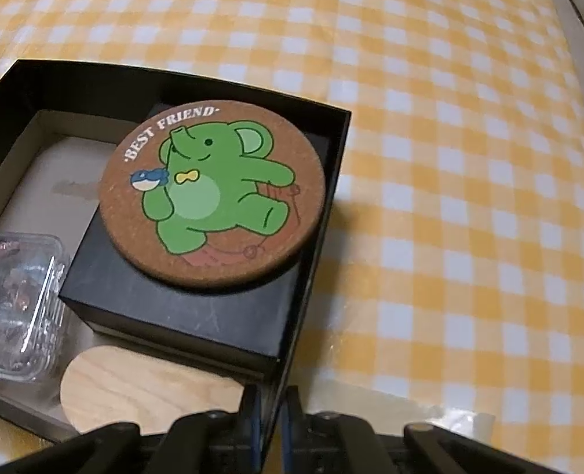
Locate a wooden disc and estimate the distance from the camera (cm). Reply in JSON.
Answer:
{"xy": [143, 397], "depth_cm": 17.0}

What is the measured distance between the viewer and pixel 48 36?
299mm

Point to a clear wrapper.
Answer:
(462,418)

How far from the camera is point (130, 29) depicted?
30.6 cm

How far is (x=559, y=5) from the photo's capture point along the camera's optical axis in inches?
16.19

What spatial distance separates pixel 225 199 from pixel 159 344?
71mm

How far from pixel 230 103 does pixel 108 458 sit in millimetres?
178

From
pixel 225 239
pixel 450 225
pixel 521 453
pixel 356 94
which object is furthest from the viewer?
pixel 356 94

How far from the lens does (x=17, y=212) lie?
0.754 ft

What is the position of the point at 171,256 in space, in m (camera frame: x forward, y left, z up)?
(0.164, 0.047, -0.007)

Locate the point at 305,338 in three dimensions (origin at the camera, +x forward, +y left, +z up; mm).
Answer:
(217, -7, -52)

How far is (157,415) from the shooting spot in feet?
0.548

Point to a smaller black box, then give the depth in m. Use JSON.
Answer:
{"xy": [184, 311], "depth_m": 0.163}

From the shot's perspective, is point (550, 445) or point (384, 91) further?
point (384, 91)

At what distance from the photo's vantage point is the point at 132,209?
0.172 meters

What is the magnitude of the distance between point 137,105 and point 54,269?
0.102m

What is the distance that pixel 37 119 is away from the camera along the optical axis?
0.790 feet

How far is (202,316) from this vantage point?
0.162 metres

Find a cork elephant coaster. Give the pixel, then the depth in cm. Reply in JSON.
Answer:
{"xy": [213, 195], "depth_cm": 17.9}

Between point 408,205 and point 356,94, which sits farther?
point 356,94
